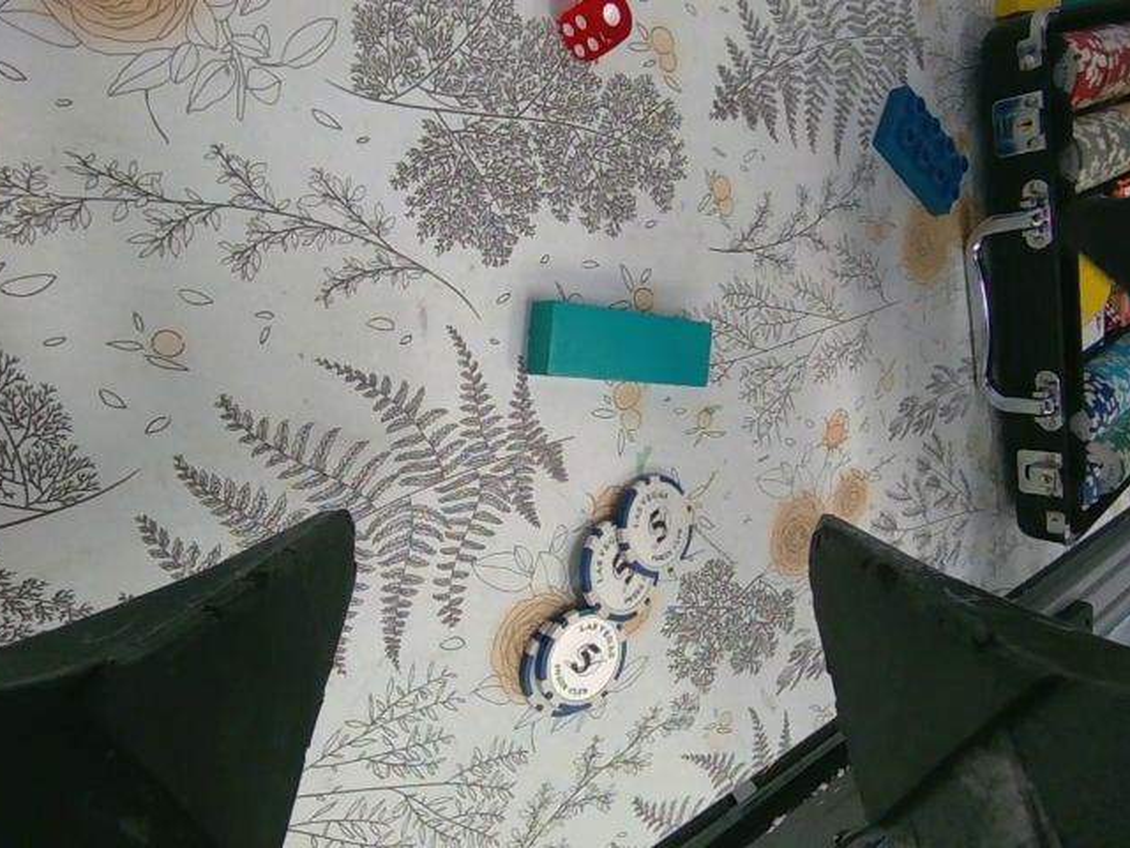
Which is nearer to us in this shot, the green brick @ column 595, row 343 or the blue brick @ column 911, row 142? Format: JSON

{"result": "green brick"}

Kindly provide the distance between the green brick @ column 595, row 343 and the blue brick @ column 911, row 142. In centimetres, please. Roughly is fine. Format: JSON

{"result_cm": 21}

